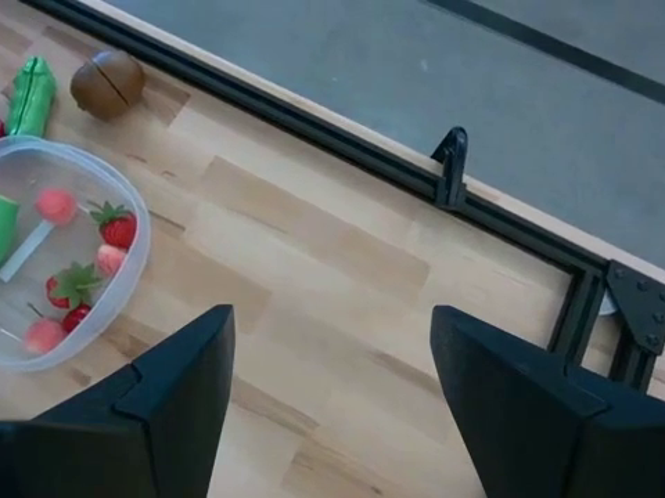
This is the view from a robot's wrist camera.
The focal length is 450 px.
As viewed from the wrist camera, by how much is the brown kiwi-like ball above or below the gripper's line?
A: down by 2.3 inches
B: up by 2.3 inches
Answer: B
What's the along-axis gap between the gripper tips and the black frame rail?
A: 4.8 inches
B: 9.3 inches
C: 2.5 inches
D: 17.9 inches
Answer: B
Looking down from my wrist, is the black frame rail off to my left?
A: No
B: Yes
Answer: A
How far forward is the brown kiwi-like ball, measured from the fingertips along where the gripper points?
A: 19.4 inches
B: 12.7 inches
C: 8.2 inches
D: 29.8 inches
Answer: B
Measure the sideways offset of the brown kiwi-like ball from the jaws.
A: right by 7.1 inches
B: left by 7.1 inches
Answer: B
